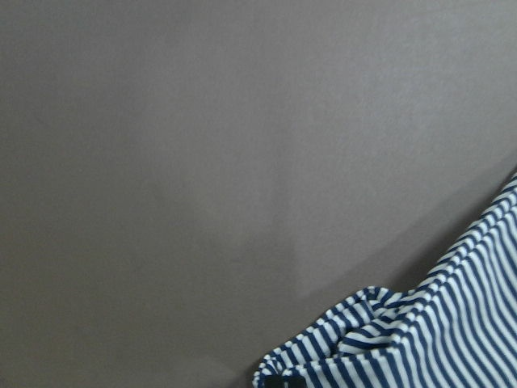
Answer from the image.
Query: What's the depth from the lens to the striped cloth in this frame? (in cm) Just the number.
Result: 18.1
